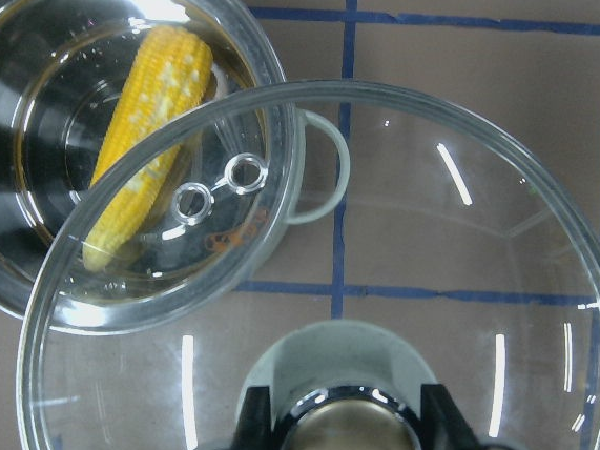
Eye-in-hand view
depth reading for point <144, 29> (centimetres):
36
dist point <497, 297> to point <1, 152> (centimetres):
42
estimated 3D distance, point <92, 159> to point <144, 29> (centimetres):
11
